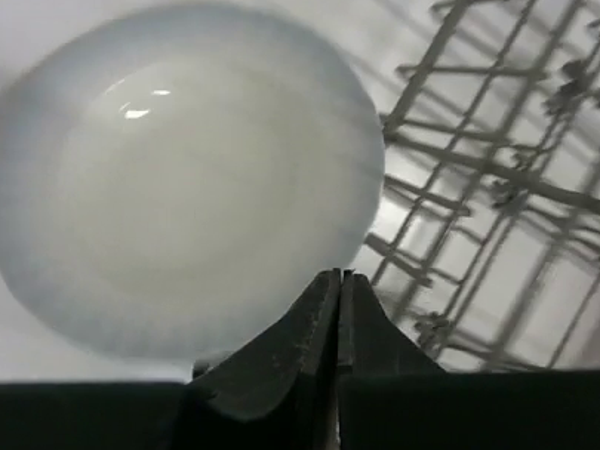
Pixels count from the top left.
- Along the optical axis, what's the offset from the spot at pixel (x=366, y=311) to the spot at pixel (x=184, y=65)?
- The gap is 20.5 centimetres.
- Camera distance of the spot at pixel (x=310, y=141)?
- 34.4 centimetres from the camera.
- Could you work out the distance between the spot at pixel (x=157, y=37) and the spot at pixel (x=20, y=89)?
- I get 7.0 centimetres.
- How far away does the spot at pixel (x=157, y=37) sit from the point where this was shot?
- 30.6 centimetres or so.
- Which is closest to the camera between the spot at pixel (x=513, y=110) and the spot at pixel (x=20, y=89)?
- The spot at pixel (x=20, y=89) is nearer the lens.
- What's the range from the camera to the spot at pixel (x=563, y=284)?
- Approximately 43.4 centimetres.
